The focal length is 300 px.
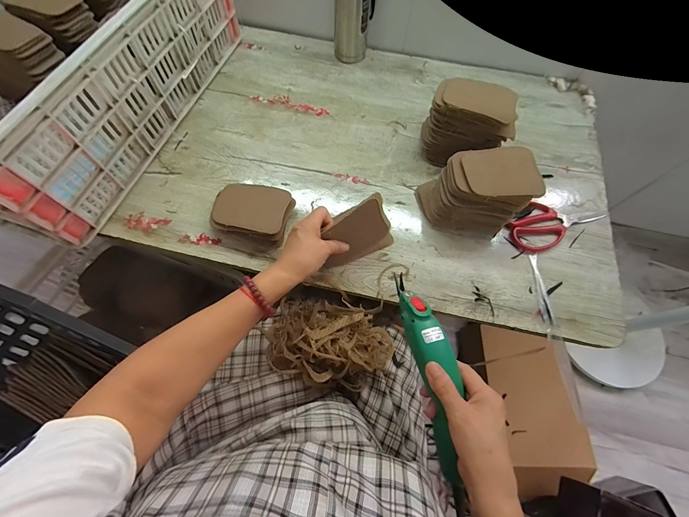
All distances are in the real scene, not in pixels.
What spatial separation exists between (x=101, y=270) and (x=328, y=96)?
0.692m

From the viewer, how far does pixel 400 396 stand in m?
0.440

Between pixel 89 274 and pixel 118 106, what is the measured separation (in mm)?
465

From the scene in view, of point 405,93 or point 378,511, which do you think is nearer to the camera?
point 378,511

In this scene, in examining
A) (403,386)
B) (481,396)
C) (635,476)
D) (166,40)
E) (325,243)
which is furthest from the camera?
(635,476)

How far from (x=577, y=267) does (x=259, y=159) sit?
597mm

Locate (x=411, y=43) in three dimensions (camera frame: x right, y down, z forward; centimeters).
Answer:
(16.1, -51.8, 71.2)

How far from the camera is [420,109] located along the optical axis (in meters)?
0.644

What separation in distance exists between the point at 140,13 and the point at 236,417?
24.15 inches

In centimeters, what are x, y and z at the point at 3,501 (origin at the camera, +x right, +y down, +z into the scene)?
(-18.1, 13.0, 15.7)

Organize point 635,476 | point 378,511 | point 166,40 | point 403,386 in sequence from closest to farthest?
point 378,511 → point 403,386 → point 166,40 → point 635,476

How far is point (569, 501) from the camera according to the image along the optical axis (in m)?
0.675

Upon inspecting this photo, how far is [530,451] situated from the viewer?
761 millimetres

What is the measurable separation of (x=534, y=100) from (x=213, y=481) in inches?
33.29

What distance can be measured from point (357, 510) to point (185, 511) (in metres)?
0.118

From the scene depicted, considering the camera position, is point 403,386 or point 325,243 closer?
point 325,243

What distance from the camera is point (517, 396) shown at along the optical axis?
81.3cm

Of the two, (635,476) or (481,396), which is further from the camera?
(635,476)

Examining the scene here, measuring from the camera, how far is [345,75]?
2.236 ft

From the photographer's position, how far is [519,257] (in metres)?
0.507

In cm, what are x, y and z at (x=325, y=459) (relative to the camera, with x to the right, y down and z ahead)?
(-1.6, 16.9, 24.9)

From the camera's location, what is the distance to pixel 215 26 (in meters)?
0.620

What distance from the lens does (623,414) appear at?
0.879 metres
